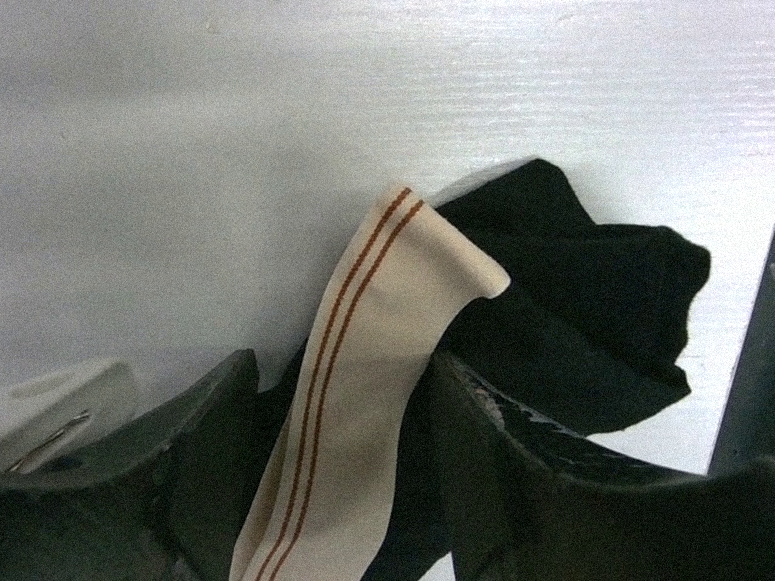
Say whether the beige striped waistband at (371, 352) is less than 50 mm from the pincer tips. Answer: yes
